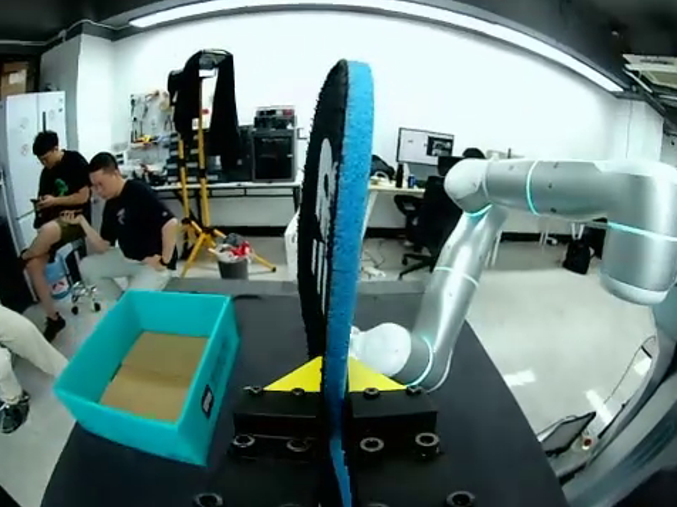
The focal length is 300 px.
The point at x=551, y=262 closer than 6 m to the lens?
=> Yes
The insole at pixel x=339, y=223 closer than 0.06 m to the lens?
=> No
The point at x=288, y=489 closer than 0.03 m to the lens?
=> No
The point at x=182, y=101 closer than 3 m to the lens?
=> Yes
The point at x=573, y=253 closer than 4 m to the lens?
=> Yes
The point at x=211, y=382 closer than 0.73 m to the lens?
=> Yes
